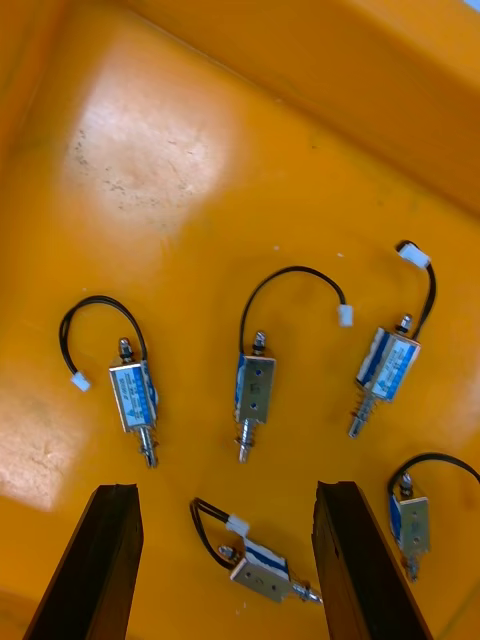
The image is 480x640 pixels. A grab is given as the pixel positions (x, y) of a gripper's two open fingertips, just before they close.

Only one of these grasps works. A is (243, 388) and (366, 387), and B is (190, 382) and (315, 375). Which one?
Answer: B

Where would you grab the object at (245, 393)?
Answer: [[211, 392], [289, 393]]

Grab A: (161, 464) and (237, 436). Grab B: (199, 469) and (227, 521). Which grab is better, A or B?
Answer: B

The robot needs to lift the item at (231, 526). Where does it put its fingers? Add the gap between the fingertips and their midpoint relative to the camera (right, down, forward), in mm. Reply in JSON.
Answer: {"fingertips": [[182, 510], [256, 483]], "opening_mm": 37, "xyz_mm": [-5, 87, 183]}

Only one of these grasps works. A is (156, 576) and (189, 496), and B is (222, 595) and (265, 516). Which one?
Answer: B

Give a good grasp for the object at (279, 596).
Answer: [[231, 586], [268, 530]]

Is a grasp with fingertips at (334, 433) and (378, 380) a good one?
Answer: No

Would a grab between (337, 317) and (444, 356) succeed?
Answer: No

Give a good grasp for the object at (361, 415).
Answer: [[338, 360], [408, 388]]

